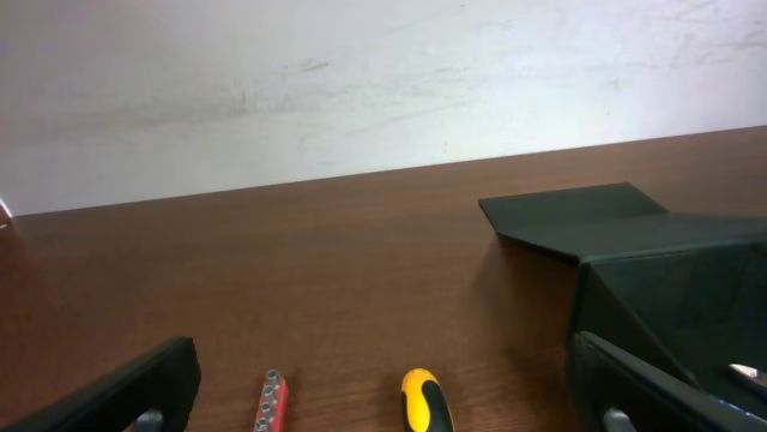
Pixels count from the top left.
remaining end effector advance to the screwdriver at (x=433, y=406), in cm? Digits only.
9.2

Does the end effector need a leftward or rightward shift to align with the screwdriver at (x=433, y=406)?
right

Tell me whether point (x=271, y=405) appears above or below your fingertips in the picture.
below

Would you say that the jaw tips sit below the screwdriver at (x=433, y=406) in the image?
no

